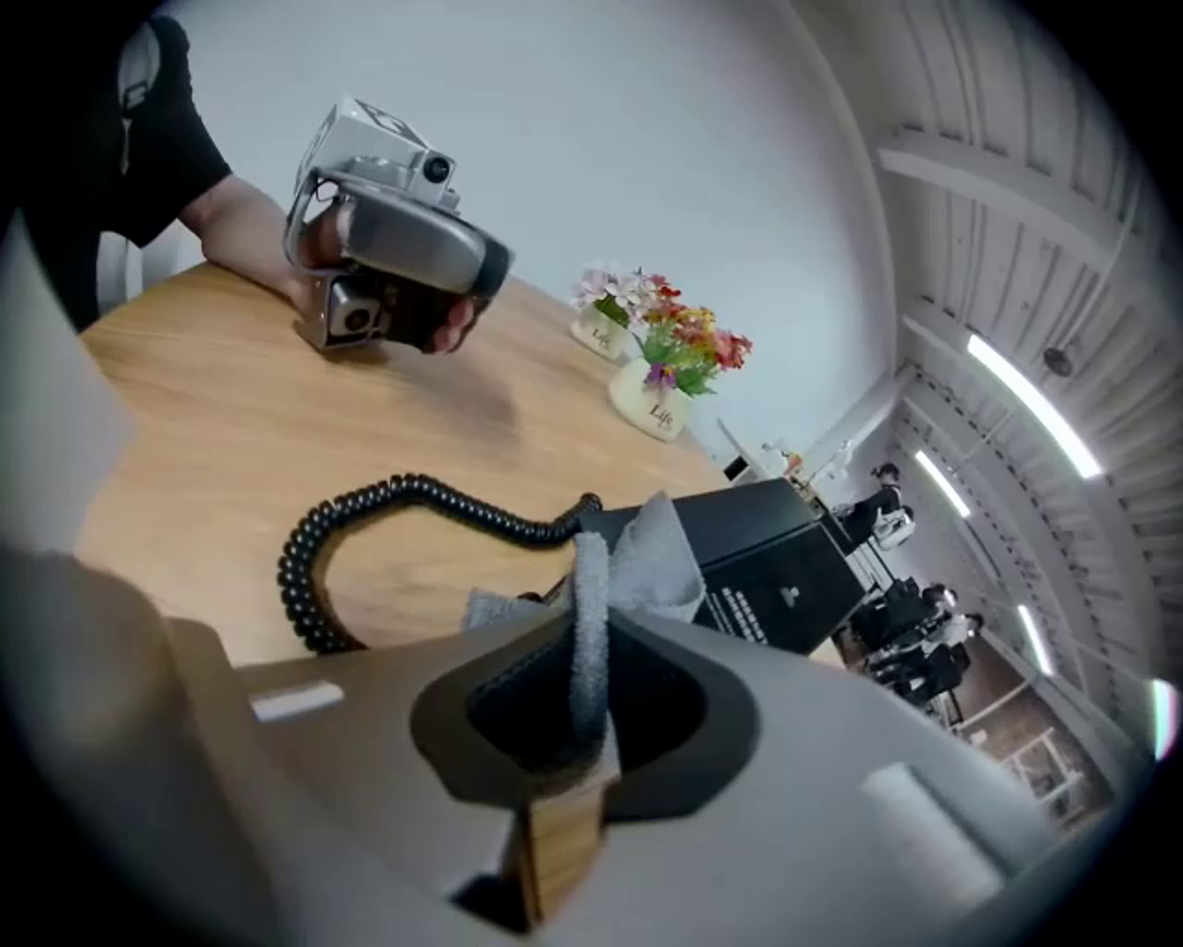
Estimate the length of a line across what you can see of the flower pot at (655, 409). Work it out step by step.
Physical span ≈ 11.7 cm
Opposite edges: (618, 375), (681, 427)
Span in pixels = √((681 - 618)² + (427 - 375)²) = 82 px
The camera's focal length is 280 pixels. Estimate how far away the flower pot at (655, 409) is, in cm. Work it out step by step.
Distance = focal length · physical span / span in pixels = 280 · 11.7 / 82 = 40.0 cm
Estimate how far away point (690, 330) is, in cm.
32.5
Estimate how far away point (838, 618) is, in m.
0.13
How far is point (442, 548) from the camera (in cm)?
11.6
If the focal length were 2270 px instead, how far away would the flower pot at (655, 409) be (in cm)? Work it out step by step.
Distance = focal length · physical span / span in pixels = 2270 · 11.7 / 82 = 323.9 cm
